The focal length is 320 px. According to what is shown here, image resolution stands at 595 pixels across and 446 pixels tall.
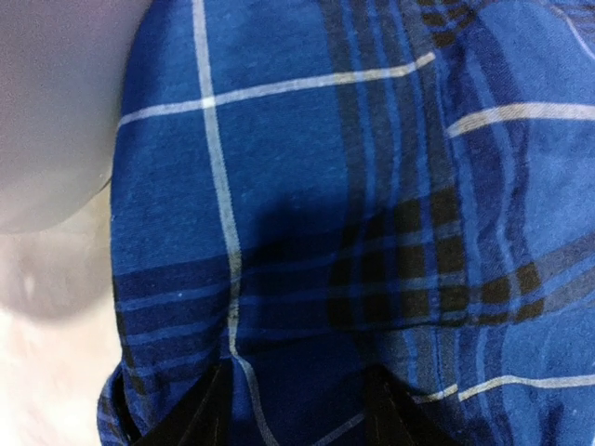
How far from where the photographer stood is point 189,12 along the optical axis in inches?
3.18

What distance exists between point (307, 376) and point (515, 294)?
6.3cm

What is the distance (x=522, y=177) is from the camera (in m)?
0.058

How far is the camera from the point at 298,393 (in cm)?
8.6

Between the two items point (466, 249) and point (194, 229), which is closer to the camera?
point (466, 249)

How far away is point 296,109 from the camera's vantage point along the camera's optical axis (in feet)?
0.278

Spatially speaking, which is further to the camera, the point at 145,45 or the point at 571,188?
the point at 145,45

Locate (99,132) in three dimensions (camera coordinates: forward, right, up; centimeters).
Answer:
(8.7, -6.3, 2.8)

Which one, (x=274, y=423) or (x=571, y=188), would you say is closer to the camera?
(x=571, y=188)

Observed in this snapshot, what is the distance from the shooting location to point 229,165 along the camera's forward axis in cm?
8.5

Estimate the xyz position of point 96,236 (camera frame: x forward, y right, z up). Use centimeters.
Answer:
(11.5, -8.3, -0.8)

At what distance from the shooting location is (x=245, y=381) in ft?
0.296

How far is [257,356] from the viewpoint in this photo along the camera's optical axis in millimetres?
92

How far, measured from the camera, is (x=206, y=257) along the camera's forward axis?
8.4cm

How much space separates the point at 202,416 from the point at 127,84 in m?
0.096

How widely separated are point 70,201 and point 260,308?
8.3 centimetres

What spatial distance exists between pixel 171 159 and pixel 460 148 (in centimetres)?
7.4
